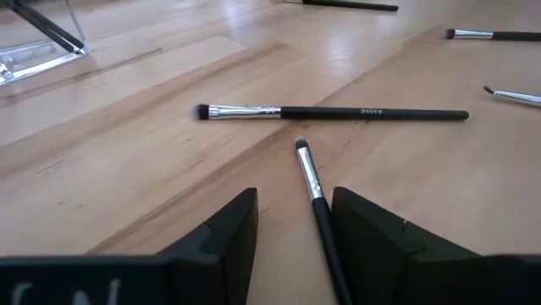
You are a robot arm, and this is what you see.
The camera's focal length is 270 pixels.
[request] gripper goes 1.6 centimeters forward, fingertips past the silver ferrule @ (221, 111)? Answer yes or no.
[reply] No.
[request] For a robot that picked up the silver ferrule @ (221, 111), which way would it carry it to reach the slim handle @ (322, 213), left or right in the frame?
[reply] Right.
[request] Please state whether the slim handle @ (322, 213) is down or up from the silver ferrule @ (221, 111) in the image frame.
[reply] Down.
